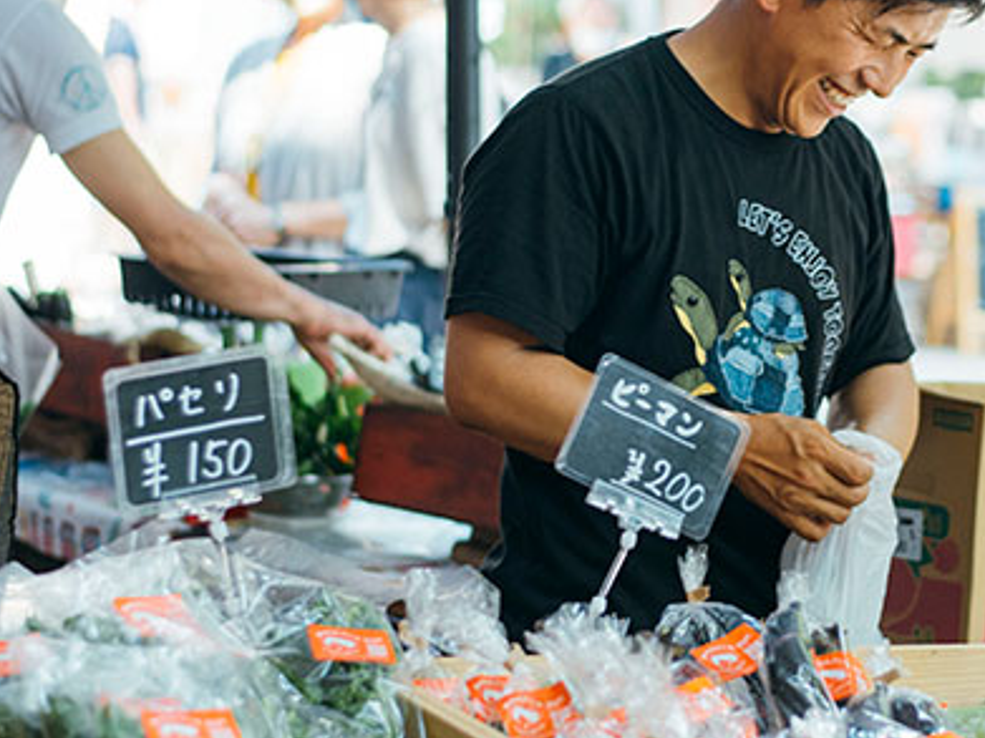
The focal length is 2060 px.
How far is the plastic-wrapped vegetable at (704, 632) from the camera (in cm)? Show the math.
Opposite edges: (687, 547), (774, 729)
Physical span ≈ 22.1 cm
Span in pixels = sqrt((774 - 687)^2 + (729 - 547)^2) = 202 px
Depth = focal length * physical span / span in pixels = 2060 * 22.1 / 202 = 225.4 cm
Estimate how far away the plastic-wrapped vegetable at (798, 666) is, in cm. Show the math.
Opposite edges: (773, 613), (810, 719)
Physical span ≈ 11.9 cm
Span in pixels = sqrt((810 - 773)^2 + (719 - 613)^2) = 112 px
Depth = focal length * physical span / span in pixels = 2060 * 11.9 / 112 = 218.9 cm
